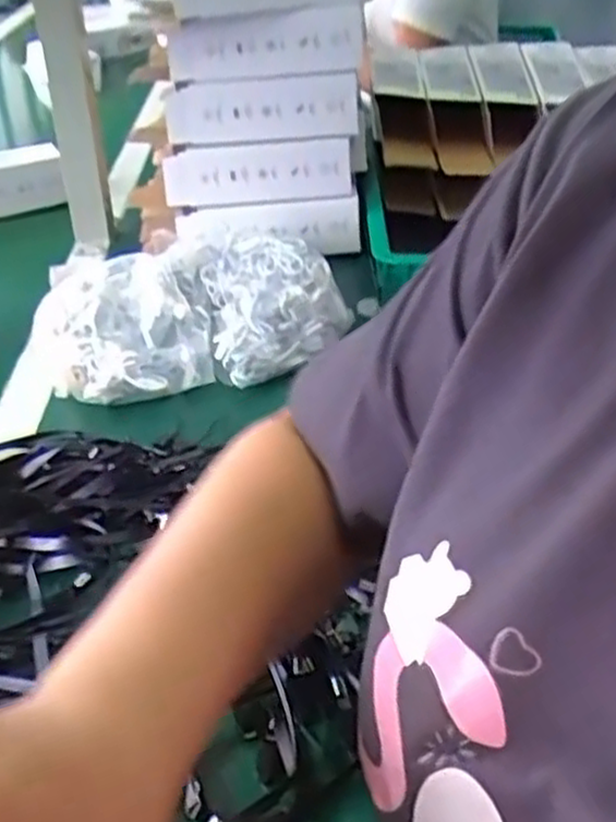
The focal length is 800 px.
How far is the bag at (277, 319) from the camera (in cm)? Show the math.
Endpoints: (255, 232), (255, 386)
Physical size ≈ 13.8 cm
Size in the image = 386 - 232 = 154 px
Distance from the camera = focal length × physical size / size in the image = 800 × 13.8 / 154 = 71.7 cm
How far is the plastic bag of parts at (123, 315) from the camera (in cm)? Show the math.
Endpoints: (33, 324), (211, 324)
Physical size ≈ 16.0 cm
Size in the image = 211 - 33 = 178 px
Distance from the camera = focal length × physical size / size in the image = 800 × 16.0 / 178 = 71.9 cm
